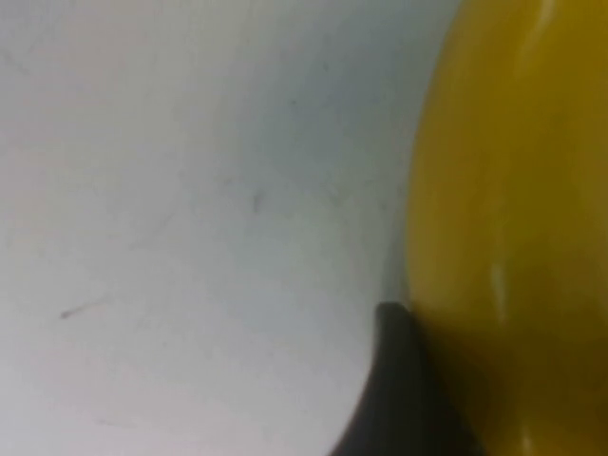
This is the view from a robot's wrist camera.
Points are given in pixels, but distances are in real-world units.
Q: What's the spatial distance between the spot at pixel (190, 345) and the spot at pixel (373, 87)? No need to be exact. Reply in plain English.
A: Taking depth into account, the spot at pixel (190, 345) and the spot at pixel (373, 87) are 3 inches apart.
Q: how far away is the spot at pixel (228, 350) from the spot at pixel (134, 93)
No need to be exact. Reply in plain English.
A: The distance from the spot at pixel (134, 93) to the spot at pixel (228, 350) is 2 inches.
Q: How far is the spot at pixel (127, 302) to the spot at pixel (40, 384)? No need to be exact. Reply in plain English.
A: The distance separating the spot at pixel (127, 302) and the spot at pixel (40, 384) is roughly 1 inch.
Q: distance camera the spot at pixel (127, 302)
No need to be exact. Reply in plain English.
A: In camera coordinates, the spot at pixel (127, 302) has a depth of 5 inches.
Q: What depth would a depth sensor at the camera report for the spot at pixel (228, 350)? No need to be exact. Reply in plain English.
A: From the viewpoint of this photo, the spot at pixel (228, 350) is 5 inches away.
